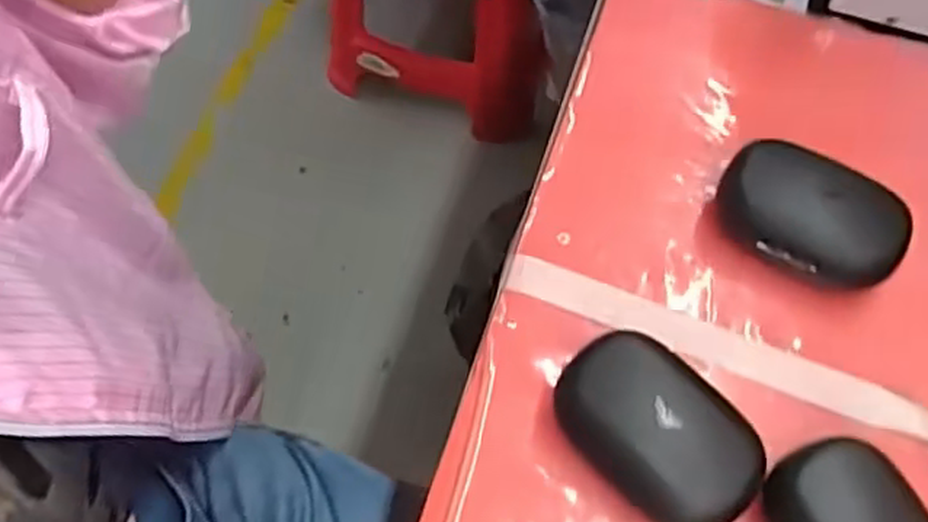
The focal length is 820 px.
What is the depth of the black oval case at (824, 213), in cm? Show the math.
Endpoints: (721, 175), (905, 255)
Actual span ≈ 9.5 cm
Span in the image = sqrt((905 - 721)^2 + (255 - 175)^2) = 201 px
Distance from the camera = focal length * actual span / span in the image = 820 * 9.5 / 201 = 38.8 cm
